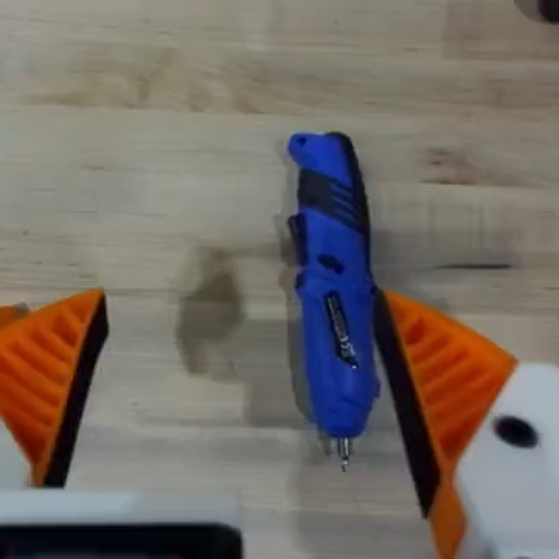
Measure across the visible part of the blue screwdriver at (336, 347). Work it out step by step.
Actual span ~ 23.9 cm
Edge pixels: (322, 134), (345, 470)
Span in pixels = sqrt((345 - 322)**2 + (470 - 134)**2) = 337 px
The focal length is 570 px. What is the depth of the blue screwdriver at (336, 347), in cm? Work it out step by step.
Distance from the camera = focal length * actual span / span in pixels = 570 * 23.9 / 337 = 40.4 cm
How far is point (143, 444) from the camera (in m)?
0.41
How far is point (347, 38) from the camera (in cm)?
42.0
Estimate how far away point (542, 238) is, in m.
0.42
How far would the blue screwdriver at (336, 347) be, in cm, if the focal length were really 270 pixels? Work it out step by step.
Distance from the camera = focal length * actual span / span in pixels = 270 * 23.9 / 337 = 19.1 cm
